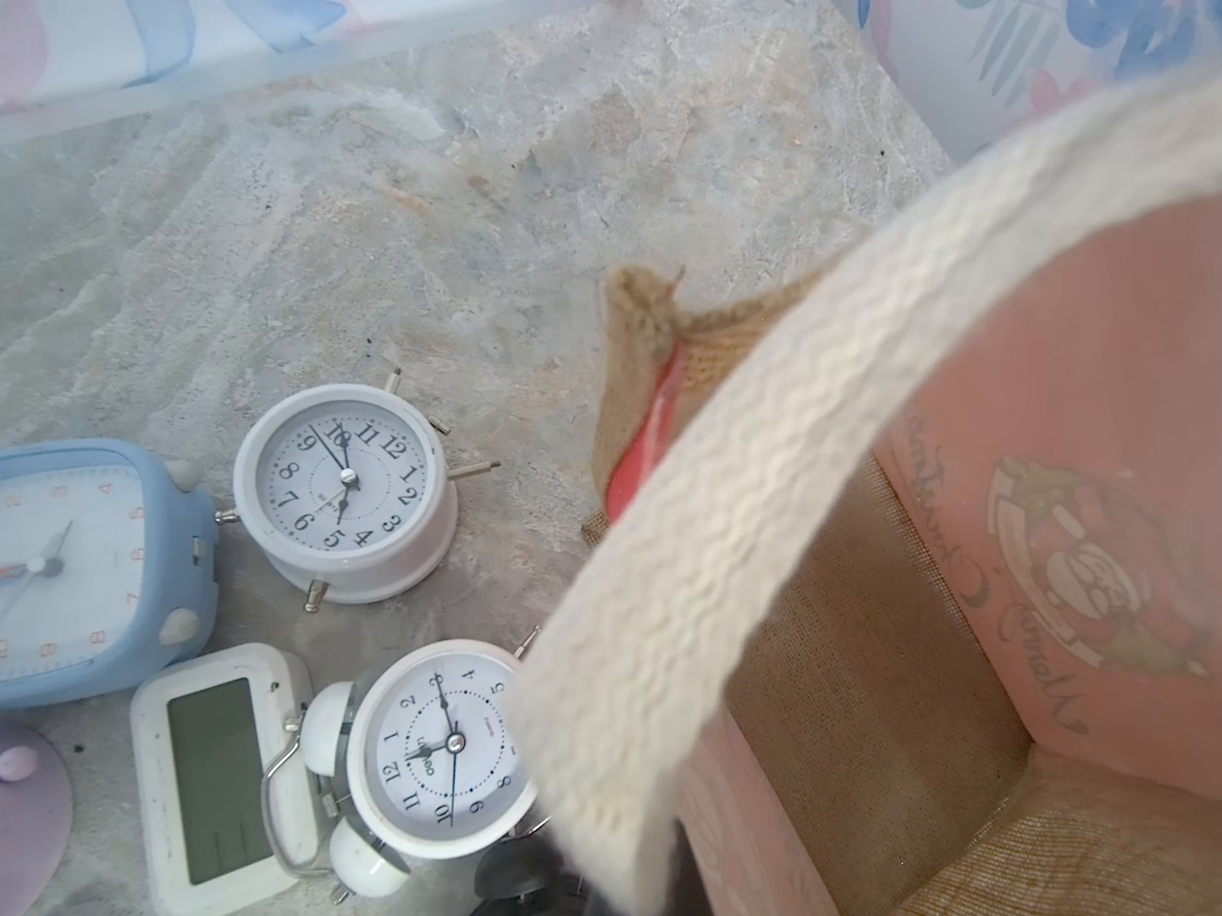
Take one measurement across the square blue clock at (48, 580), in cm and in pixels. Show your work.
Actual size: about 9.2 cm
Edges: (48, 443), (48, 703)
Size in pixels = 703 - 443 = 260 px
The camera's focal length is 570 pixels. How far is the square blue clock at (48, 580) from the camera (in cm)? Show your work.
Depth = focal length * actual size / size in pixels = 570 * 9.2 / 260 = 20.2 cm
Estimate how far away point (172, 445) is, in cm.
27.1
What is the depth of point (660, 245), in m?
0.37
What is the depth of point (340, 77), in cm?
34.9
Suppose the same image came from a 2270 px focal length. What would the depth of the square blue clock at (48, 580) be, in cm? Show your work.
Depth = focal length * actual size / size in pixels = 2270 * 9.2 / 260 = 80.3 cm
